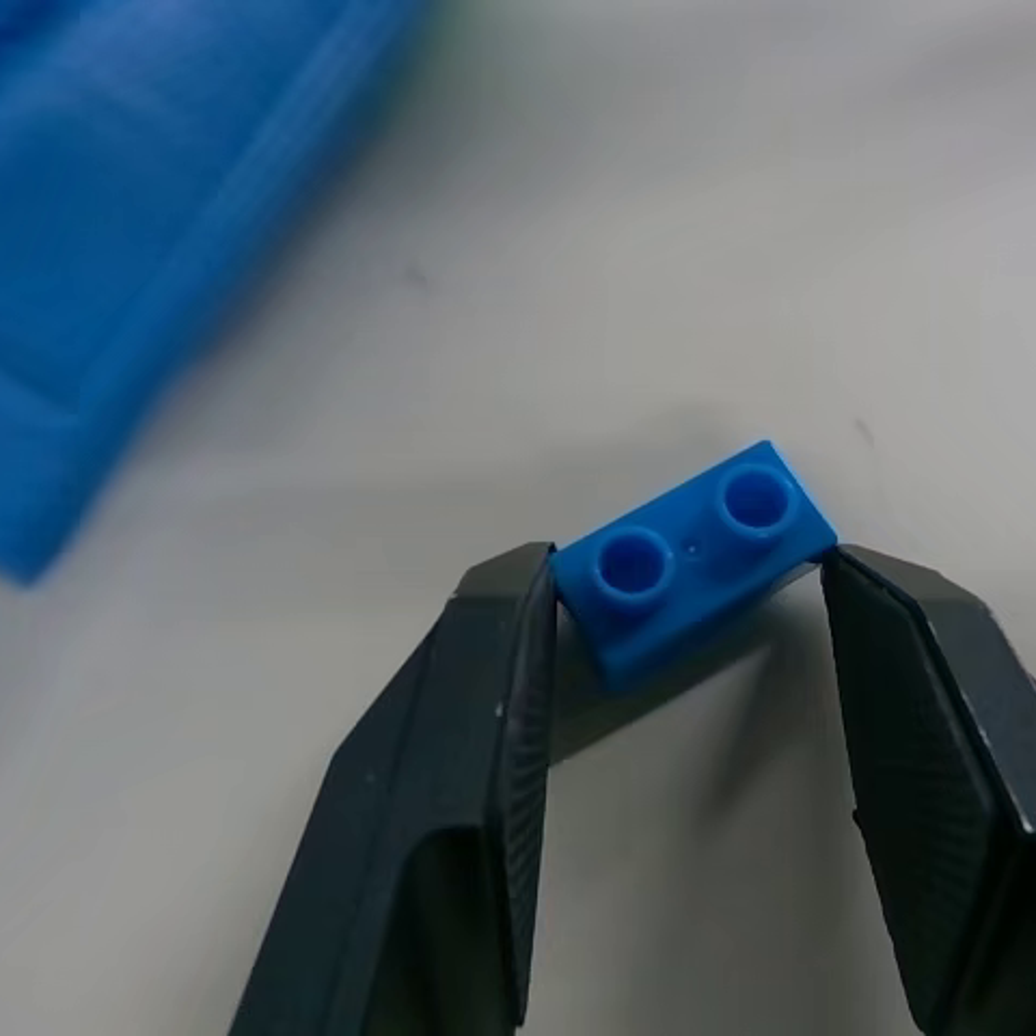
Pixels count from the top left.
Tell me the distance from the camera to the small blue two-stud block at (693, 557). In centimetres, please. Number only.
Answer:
9.5
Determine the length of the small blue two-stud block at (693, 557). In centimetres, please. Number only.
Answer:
3.0
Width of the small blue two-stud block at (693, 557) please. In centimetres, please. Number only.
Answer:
1.6
